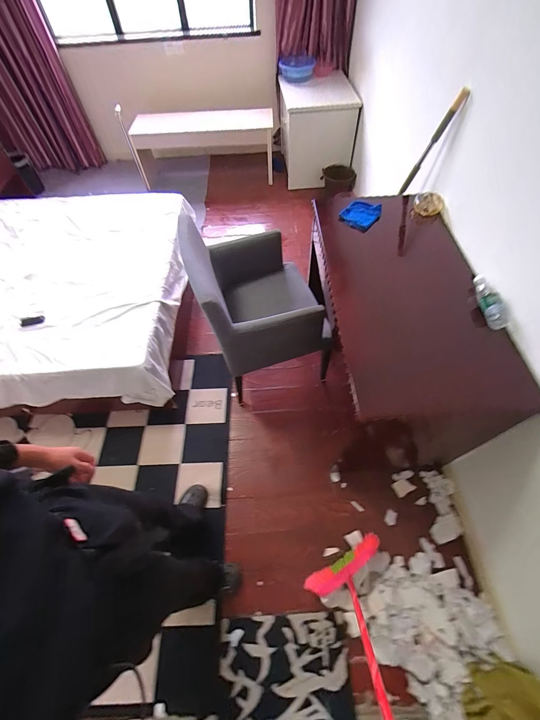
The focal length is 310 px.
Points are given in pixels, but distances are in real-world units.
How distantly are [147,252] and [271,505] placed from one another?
1.579m

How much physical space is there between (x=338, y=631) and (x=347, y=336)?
168.0 centimetres

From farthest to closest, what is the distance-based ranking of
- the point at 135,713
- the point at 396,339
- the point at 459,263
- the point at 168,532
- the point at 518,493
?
the point at 396,339, the point at 459,263, the point at 518,493, the point at 135,713, the point at 168,532

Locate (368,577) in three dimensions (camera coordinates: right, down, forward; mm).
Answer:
(425, 930, 1282)

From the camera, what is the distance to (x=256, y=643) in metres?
1.171

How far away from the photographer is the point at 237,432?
5.474 feet

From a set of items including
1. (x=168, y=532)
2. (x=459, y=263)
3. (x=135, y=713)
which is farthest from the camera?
(x=459, y=263)

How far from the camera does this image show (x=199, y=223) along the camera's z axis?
2.677 meters

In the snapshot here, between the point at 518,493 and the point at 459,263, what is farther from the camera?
the point at 459,263

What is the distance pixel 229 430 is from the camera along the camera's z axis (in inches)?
65.91

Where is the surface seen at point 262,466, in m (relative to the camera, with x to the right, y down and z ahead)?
(-0.037, 0.549, 1.563)

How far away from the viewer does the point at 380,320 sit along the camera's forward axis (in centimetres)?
208.5

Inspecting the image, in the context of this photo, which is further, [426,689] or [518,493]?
[518,493]

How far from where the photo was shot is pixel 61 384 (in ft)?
4.719

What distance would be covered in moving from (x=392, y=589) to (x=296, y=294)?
4.651 feet

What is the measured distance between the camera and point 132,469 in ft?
5.042

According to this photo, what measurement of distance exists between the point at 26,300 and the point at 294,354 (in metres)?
1.427

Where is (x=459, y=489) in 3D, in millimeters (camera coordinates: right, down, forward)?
(916, 622, 1446)

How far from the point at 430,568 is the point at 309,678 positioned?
641mm

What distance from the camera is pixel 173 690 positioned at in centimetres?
138.8

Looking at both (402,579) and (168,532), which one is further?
(402,579)

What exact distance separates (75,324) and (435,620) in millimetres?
2019

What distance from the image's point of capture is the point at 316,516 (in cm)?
142.6
